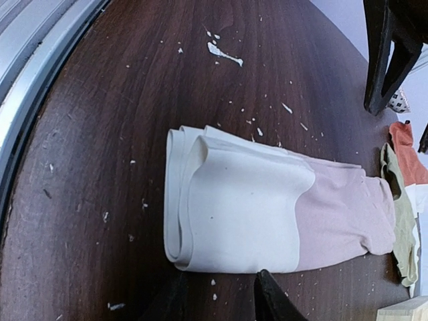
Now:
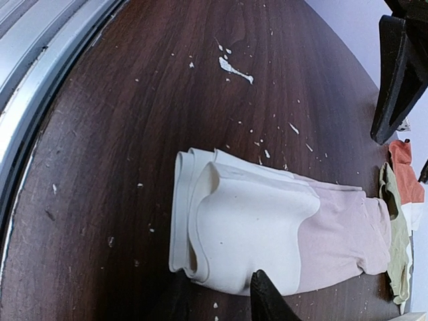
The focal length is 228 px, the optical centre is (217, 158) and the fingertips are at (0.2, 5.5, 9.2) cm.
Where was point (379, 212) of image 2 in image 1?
[381, 192]
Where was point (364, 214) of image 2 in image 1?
[365, 192]
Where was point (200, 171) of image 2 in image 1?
[191, 146]
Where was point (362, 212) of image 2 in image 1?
[362, 191]
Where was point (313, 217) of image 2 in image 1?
[310, 192]
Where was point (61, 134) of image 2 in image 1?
[57, 118]
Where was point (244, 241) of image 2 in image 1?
[238, 214]
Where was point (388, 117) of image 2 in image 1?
[379, 88]
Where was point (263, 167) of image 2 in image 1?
[255, 143]
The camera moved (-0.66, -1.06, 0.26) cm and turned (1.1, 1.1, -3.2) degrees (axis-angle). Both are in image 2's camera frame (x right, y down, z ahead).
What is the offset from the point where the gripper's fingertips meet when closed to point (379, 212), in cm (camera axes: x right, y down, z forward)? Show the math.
Match in image 1: (381, 192)
Lens distortion: too large to triangulate
Depth by eye: about 22.6 cm
Right of the camera: about 20.0 cm
Down from the camera: about 6.7 cm
From the fingertips = (right, down, depth) - fingertips = (20.0, 6.7, 22.6) - (0.2, 5.5, 9.2) = (19.8, 1.2, 13.4) cm
Would the fingertips close on that exact spot? no
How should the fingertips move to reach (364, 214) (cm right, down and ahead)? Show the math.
Match in image 1: (365, 192)
Lens distortion: too large to triangulate
Depth by eye: about 19.8 cm
Right of the camera: about 15.4 cm
Down from the camera: about 5.8 cm
From the fingertips = (right, down, depth) - fingertips = (15.4, 5.8, 19.8) - (0.2, 5.5, 9.2) = (15.2, 0.3, 10.6) cm
Would the fingertips close on that exact spot? no
